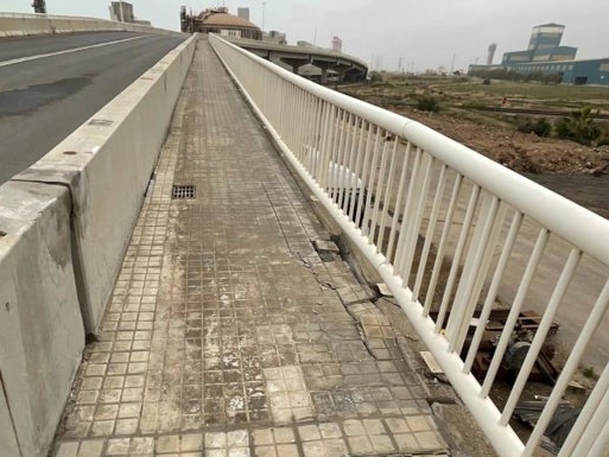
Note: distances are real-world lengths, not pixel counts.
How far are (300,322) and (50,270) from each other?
5.49ft

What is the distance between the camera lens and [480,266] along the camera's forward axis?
2.15m

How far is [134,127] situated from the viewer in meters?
4.58

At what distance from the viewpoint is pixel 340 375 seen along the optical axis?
9.06 ft

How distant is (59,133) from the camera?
6557 mm

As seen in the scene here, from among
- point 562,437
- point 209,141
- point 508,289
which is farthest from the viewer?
point 508,289

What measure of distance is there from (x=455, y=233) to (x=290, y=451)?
1378 cm

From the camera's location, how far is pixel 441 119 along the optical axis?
4687cm

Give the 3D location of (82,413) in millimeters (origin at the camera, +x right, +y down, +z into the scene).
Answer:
(-1170, 977, 2359)

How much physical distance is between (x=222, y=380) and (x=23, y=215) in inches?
54.8

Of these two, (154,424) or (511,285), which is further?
(511,285)

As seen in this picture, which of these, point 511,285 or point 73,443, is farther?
point 511,285

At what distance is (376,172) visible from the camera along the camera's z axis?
357 centimetres

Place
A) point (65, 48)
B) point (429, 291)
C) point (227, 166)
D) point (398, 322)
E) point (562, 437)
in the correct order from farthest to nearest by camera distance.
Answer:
point (65, 48)
point (227, 166)
point (562, 437)
point (398, 322)
point (429, 291)

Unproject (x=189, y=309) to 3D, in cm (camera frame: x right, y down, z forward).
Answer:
(-84, 59, 327)

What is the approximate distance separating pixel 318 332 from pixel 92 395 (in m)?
1.45

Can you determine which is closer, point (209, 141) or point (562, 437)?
point (562, 437)

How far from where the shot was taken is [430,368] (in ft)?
9.28

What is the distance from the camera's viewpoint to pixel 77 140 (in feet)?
10.6

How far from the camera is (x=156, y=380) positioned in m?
2.61

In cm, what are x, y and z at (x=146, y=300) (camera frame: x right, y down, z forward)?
(-118, 54, 334)

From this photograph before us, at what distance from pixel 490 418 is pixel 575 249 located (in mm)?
940

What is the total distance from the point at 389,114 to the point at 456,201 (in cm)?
113
